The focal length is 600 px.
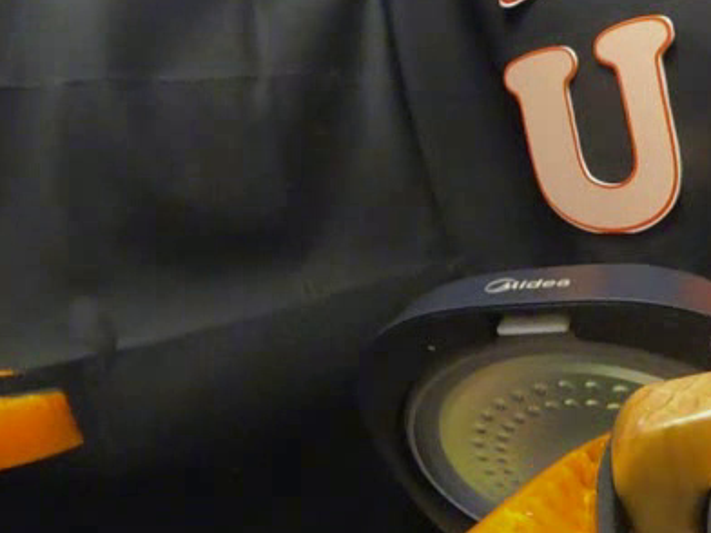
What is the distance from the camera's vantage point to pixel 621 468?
104 mm

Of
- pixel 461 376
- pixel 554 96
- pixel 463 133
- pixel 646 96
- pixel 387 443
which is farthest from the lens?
pixel 463 133

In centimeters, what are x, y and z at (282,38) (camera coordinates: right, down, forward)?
(-16.4, -42.9, 97.3)

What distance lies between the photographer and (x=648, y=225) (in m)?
0.70

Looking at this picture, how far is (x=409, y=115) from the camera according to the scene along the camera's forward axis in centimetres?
108.8

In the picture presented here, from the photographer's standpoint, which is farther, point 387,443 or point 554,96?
point 554,96

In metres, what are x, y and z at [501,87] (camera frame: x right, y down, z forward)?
(0.234, -0.340, 0.917)

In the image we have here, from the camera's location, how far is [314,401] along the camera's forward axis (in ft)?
2.97

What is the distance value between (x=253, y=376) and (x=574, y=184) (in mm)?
585

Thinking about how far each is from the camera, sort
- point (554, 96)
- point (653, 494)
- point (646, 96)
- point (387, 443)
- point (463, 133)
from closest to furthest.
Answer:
point (653, 494)
point (387, 443)
point (646, 96)
point (554, 96)
point (463, 133)

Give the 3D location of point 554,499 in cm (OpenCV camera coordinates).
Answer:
(3.5, 5.6, 10.9)

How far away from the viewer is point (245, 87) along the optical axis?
0.93 m

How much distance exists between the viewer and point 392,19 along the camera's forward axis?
3.556 ft

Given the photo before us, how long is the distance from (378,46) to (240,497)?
0.92 metres

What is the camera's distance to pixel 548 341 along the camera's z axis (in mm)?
234

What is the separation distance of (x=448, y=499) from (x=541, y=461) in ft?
0.24

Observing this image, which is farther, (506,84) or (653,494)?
(506,84)

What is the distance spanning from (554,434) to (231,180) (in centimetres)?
73.0

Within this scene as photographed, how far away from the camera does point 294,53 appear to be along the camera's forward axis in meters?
0.98

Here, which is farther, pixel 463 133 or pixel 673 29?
pixel 463 133

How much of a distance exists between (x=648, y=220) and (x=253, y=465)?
28.07 inches

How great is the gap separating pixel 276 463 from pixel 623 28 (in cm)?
86.9

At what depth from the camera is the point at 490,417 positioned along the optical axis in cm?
28.8
